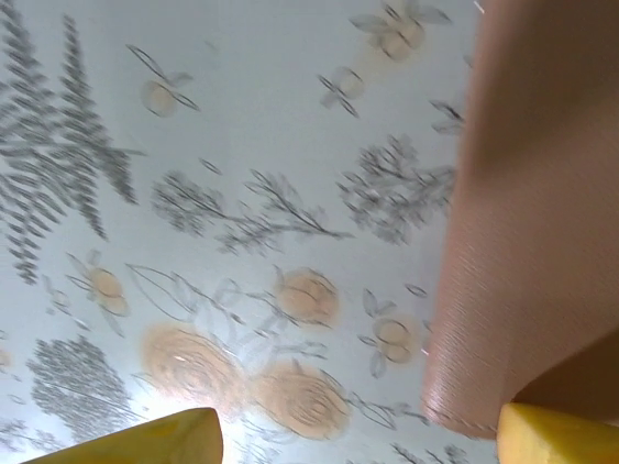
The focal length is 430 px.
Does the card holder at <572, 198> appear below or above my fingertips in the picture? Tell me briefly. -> In the picture, the card holder at <572, 198> is above the fingertips.
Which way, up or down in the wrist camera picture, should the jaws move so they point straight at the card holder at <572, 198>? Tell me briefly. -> Shift up, then it points at the card holder at <572, 198>.
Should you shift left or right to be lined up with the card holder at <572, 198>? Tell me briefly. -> Confirmed: right.
